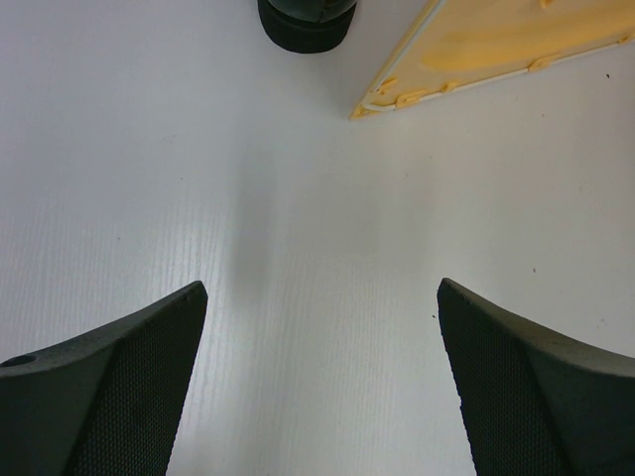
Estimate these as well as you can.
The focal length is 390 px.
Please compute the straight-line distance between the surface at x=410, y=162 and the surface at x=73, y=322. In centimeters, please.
28.2
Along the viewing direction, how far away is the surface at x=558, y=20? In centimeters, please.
25.7
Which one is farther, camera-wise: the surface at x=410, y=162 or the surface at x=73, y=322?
surface at x=410, y=162
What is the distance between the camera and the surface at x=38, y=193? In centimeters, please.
27.2
